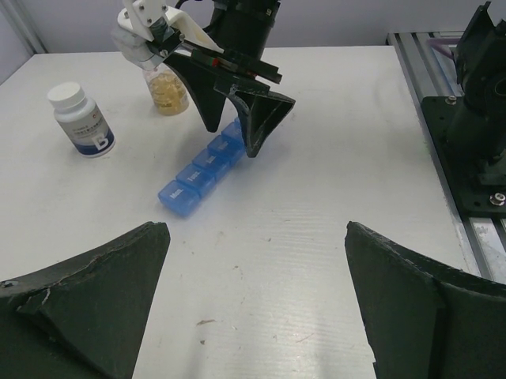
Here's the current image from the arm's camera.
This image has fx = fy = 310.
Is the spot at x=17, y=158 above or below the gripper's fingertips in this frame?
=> above
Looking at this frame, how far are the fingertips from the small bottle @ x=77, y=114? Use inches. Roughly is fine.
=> approximately 13 inches
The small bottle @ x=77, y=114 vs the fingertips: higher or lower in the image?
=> higher
